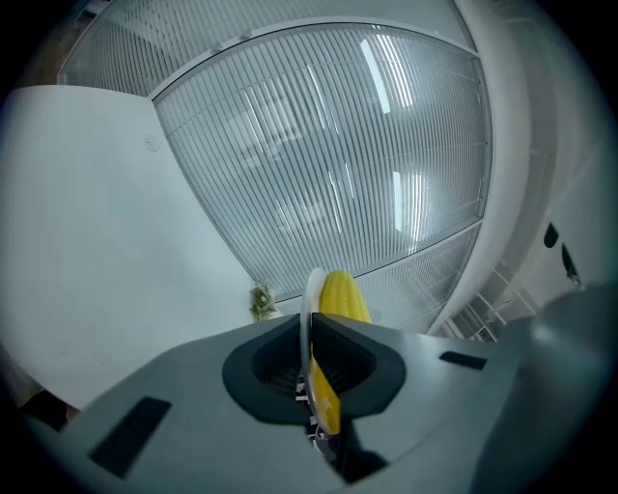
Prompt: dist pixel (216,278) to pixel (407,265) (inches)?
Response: 38.3

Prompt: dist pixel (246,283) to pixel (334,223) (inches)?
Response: 18.2

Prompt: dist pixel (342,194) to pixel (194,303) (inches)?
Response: 23.4

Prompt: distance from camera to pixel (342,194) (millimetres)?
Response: 529

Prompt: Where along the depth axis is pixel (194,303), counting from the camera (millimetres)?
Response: 315

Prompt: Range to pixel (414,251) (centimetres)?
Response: 74.7

